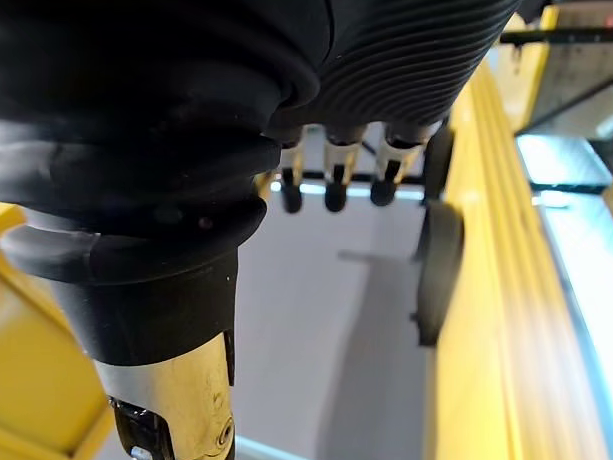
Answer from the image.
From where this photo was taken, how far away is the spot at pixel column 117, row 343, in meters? ~0.063 m.
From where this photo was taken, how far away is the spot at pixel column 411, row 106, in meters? ~0.097 m.
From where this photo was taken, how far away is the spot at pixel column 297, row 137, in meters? ~0.120 m.
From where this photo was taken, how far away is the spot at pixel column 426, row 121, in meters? ~0.106 m.
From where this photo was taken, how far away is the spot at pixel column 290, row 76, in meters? ~0.063 m.
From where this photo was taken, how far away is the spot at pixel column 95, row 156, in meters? ~0.046 m.
